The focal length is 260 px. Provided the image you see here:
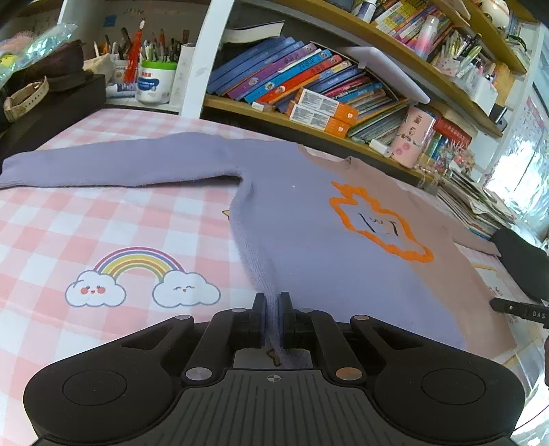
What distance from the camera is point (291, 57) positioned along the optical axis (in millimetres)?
488

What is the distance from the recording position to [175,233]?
20.0 cm

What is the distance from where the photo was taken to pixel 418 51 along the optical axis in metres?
0.457

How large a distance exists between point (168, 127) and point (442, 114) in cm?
78.1

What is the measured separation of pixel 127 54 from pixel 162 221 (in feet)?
1.992

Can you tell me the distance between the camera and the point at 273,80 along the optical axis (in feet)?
1.694

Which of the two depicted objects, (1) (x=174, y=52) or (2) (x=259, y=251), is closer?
(2) (x=259, y=251)

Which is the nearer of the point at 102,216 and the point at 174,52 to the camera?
the point at 102,216

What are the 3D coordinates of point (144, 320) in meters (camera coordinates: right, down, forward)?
(-0.078, 0.050, 0.133)

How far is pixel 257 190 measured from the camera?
287 mm

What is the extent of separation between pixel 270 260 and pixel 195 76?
0.424m

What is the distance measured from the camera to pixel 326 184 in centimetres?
37.9

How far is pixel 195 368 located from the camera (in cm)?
6.1

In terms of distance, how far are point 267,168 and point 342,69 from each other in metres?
0.404

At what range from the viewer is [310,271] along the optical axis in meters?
0.197

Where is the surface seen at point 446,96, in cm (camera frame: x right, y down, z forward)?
(54.7, -44.8, 58.6)

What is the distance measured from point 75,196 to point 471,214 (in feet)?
2.643

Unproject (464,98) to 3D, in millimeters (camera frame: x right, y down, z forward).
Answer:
(546, -398, 505)

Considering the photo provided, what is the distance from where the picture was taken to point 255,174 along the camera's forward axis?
316 mm

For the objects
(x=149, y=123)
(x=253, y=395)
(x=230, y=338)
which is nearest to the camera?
(x=253, y=395)

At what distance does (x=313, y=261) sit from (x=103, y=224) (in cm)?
17.7

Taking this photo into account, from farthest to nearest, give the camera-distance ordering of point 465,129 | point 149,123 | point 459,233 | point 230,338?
point 465,129, point 459,233, point 149,123, point 230,338

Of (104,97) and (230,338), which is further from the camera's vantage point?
(104,97)
